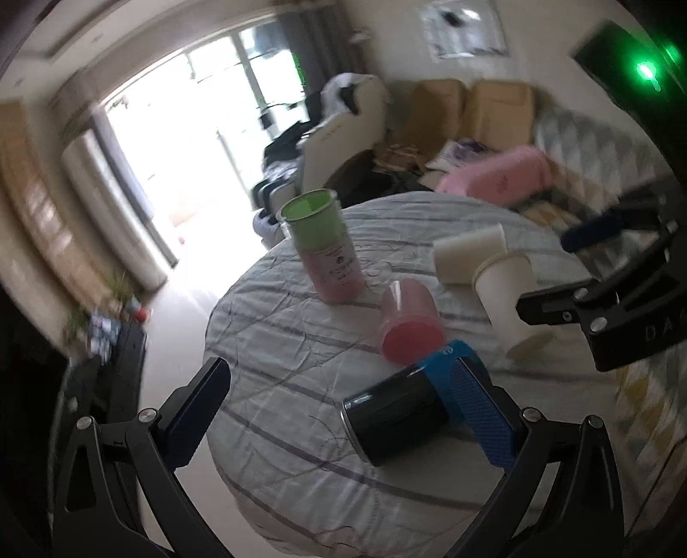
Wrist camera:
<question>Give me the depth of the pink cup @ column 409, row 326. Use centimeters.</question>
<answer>approximately 22.1 centimeters</answer>
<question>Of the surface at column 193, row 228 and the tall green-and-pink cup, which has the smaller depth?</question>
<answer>the tall green-and-pink cup</answer>
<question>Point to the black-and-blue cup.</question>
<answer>column 411, row 412</answer>
